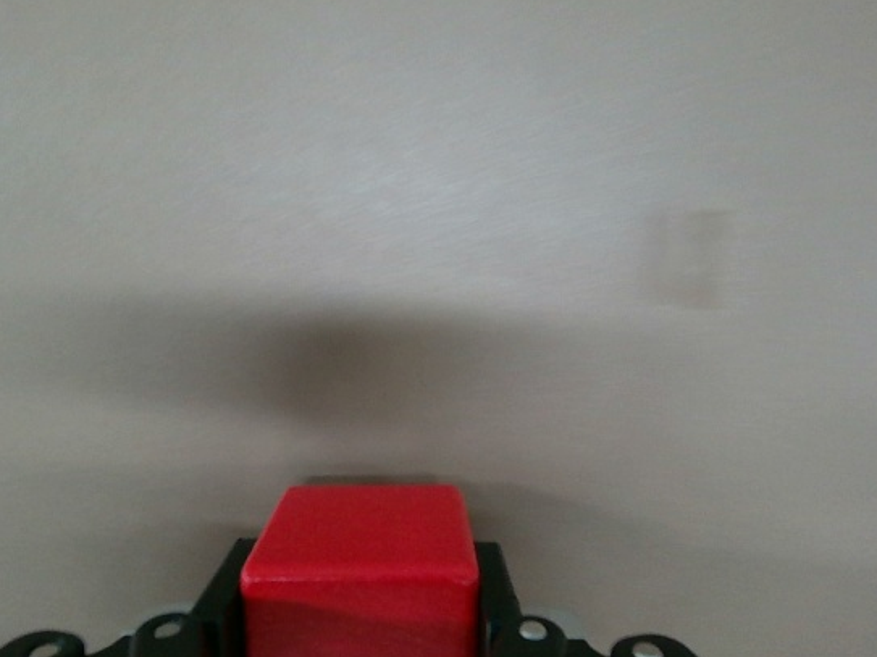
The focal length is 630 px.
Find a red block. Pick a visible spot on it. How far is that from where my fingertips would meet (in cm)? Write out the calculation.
Where the fingertips would meet: pixel (366, 574), depth ≈ 16.4 cm
Red block: pixel (359, 573), depth ≈ 13.1 cm
Ahead = object depth - fingertip depth = 13.1 - 16.4 = -3.3 cm
Right of the fingertips ≈ 0.1 cm
Down from the fingertips ≈ -1.3 cm
Straight-line distance = √(ahead² + right² + down²) = √((-3.3)² + 0.1² + (-1.3)²) = 3.5 cm
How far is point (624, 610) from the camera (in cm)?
19.1
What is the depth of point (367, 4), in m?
0.170
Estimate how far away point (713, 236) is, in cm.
17.8
